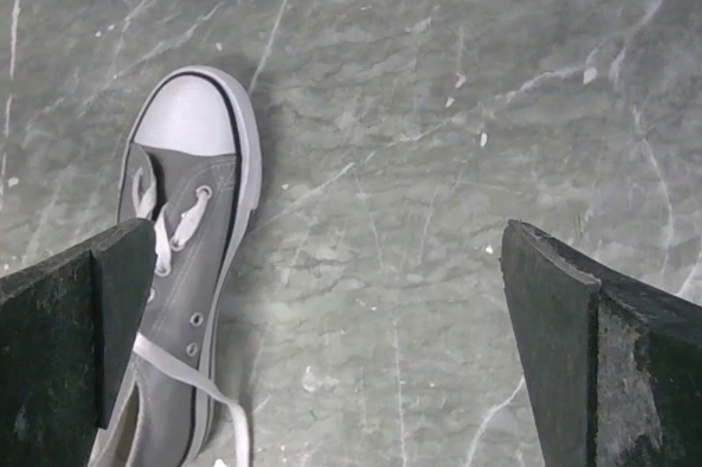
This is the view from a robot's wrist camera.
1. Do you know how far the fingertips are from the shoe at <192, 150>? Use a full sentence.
Right now, the shoe at <192, 150> is 23.0 cm from the gripper tips.
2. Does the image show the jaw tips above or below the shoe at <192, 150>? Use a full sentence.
In the image, the jaw tips are below the shoe at <192, 150>.
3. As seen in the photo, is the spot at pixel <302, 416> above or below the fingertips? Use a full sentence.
The spot at pixel <302, 416> appears below the fingertips in the photo.
